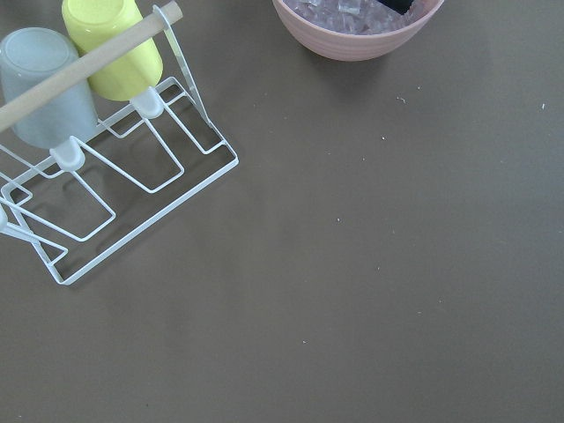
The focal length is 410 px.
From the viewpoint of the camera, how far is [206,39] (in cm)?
50.1

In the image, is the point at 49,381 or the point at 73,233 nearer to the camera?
the point at 49,381

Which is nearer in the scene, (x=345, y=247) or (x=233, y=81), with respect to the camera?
(x=345, y=247)

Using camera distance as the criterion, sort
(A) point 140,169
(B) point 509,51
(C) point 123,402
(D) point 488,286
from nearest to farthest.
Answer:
(C) point 123,402 < (D) point 488,286 < (A) point 140,169 < (B) point 509,51

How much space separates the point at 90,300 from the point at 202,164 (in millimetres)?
185

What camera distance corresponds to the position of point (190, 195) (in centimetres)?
45.0

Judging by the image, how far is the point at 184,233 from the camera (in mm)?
440

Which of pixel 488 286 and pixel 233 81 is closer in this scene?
pixel 488 286

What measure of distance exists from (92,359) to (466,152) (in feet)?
1.500

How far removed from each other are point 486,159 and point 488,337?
0.193m

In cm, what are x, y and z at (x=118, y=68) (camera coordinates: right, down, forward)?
(-14.3, -12.7, 35.6)

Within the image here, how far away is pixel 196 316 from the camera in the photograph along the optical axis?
419mm

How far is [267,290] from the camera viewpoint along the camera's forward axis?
42.6 centimetres

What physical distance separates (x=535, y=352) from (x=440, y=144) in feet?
0.783

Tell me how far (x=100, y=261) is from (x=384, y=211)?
1.009ft

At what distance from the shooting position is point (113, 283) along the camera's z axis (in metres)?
0.427

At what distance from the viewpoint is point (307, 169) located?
45.9 centimetres

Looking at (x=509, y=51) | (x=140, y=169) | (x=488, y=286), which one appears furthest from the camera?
(x=509, y=51)

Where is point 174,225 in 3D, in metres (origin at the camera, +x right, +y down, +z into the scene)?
(-0.116, 0.012, 0.443)

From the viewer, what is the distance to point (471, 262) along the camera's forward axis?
0.434 metres

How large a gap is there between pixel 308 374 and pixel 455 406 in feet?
0.476

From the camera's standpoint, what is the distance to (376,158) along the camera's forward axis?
0.463m

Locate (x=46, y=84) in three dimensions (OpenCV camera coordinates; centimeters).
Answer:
(-17.1, -9.4, 29.6)
